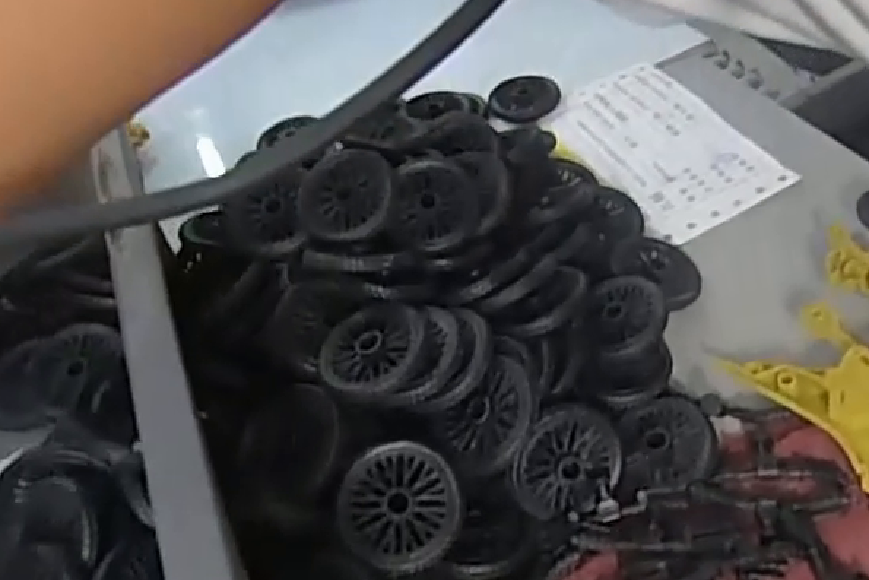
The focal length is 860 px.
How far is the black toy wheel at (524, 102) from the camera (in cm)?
46.3
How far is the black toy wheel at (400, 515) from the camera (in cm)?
26.4
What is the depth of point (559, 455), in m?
0.273
